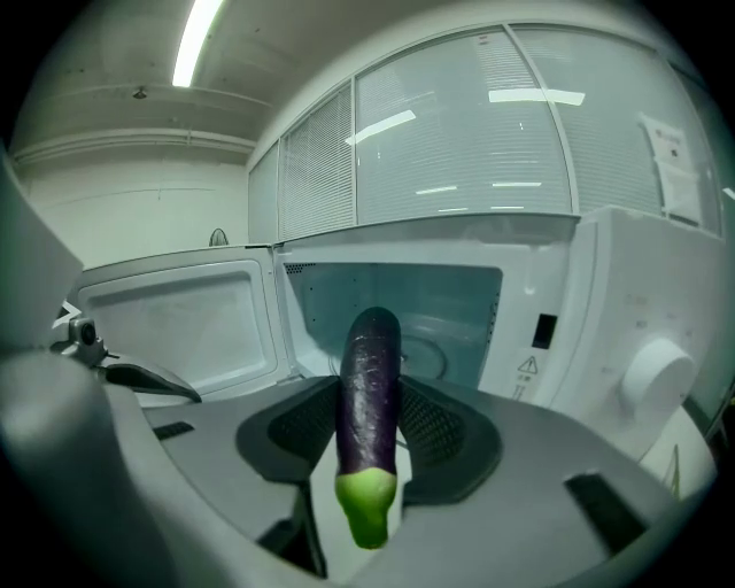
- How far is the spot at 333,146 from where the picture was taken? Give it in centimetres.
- 100.6 centimetres
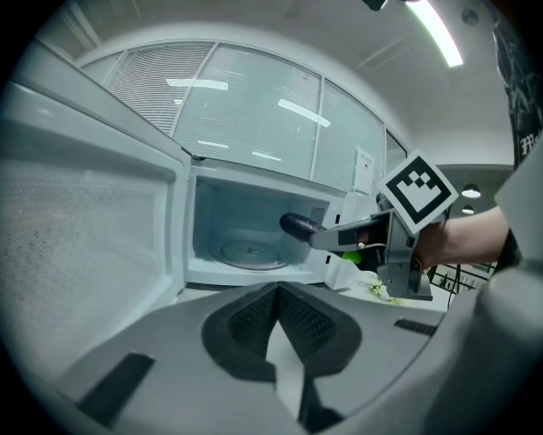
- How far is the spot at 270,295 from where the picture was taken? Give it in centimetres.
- 8.8 centimetres
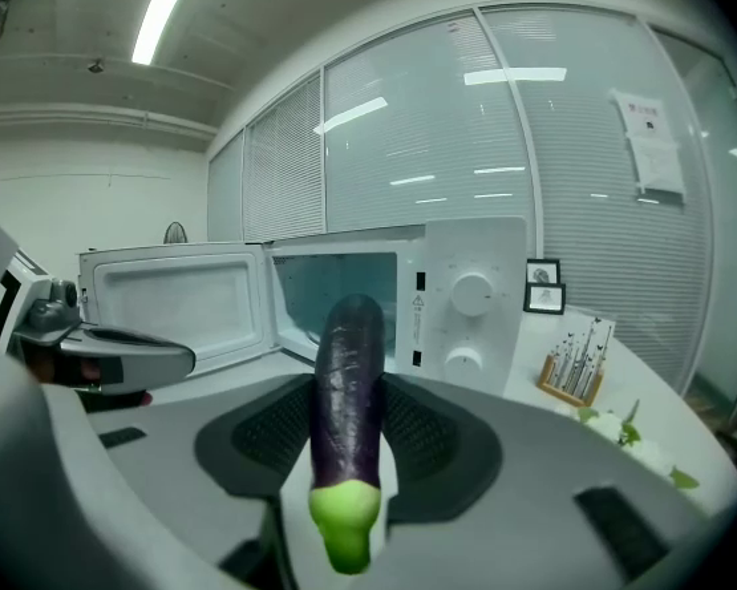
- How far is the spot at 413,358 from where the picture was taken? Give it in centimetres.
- 26.5 centimetres
